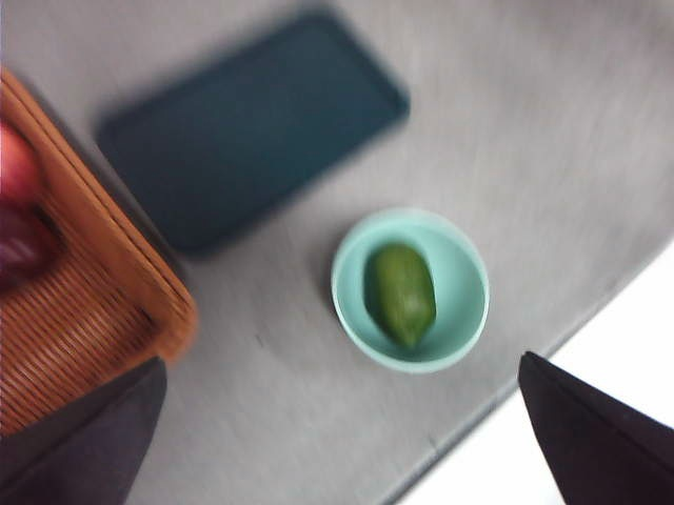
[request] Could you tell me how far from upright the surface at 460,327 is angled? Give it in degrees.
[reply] 29
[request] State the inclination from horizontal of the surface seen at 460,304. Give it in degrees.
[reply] 57
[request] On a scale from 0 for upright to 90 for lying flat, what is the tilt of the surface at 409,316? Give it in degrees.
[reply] 74
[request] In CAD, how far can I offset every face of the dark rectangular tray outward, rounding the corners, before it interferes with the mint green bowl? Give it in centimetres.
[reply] 6.4
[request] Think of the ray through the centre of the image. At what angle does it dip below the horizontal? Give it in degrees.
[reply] 70
